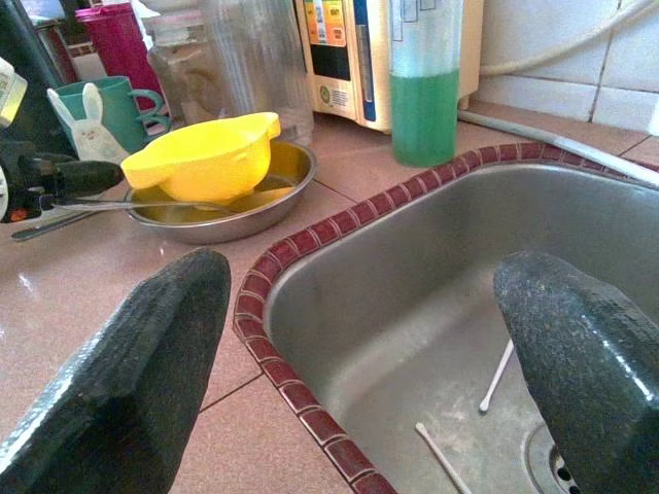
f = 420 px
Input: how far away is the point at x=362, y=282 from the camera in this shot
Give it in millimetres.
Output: Roughly 352 millimetres.
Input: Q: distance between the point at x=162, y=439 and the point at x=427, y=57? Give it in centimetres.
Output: About 33.4 centimetres, straight-line.
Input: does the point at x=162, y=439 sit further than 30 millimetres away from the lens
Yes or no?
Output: Yes
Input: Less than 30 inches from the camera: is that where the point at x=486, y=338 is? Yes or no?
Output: Yes
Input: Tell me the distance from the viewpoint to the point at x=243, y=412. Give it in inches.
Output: Maybe 7.5 inches.
